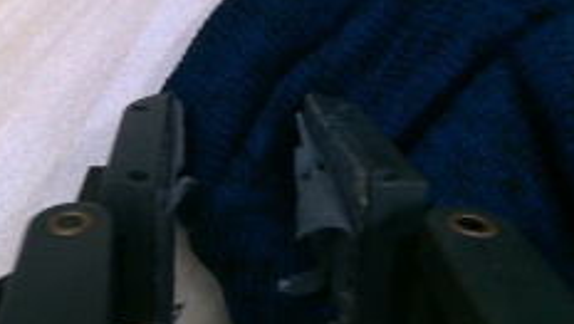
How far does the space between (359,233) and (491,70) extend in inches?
1.82

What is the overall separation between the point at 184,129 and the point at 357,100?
0.033 meters

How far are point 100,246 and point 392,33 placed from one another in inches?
2.70

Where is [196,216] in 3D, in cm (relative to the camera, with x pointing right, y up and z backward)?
(-1.6, -1.0, -9.6)

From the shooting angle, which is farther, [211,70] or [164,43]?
[164,43]

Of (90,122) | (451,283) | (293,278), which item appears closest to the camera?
(451,283)

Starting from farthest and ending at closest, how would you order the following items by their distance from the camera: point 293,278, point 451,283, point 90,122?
1. point 90,122
2. point 293,278
3. point 451,283

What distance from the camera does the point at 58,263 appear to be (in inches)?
2.38

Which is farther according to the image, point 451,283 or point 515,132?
point 515,132

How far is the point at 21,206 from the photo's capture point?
111mm

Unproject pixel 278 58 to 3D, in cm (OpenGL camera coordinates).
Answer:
(-0.2, 2.0, -10.3)

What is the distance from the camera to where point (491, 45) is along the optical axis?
10.5cm

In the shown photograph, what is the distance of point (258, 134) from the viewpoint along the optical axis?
0.329 ft

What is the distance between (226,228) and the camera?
95 mm

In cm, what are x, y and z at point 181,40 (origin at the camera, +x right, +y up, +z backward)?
(-2.5, 2.9, -12.3)

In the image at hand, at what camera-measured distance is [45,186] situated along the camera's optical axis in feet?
0.369

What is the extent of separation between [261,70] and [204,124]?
0.015 meters

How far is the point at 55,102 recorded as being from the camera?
11.6 cm

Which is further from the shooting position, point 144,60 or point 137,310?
point 144,60

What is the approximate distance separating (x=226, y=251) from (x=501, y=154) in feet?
0.167

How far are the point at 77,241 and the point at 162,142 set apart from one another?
0.024 meters

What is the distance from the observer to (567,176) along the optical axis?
10.0cm

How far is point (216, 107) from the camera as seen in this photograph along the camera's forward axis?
9.9cm
